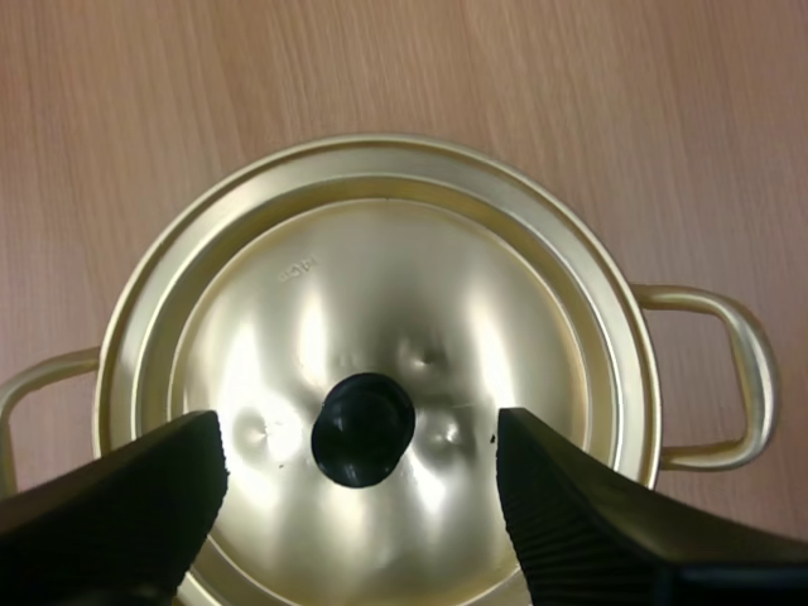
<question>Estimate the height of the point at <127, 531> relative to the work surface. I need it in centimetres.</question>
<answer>Its height is 13.8 cm.</answer>
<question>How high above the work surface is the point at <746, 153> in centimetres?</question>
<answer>Its height is 0.0 cm.</answer>
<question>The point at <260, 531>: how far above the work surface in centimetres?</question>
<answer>It's 6.2 cm up.</answer>
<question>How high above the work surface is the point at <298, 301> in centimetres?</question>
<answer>Its height is 6.3 cm.</answer>
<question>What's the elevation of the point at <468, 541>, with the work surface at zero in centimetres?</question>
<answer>Its height is 6.2 cm.</answer>
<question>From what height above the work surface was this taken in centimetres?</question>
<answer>The camera is at 21.8 cm.</answer>
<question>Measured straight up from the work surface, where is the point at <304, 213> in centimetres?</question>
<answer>Its height is 6.3 cm.</answer>
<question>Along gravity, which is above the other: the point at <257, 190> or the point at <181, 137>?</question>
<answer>It's the point at <257, 190>.</answer>
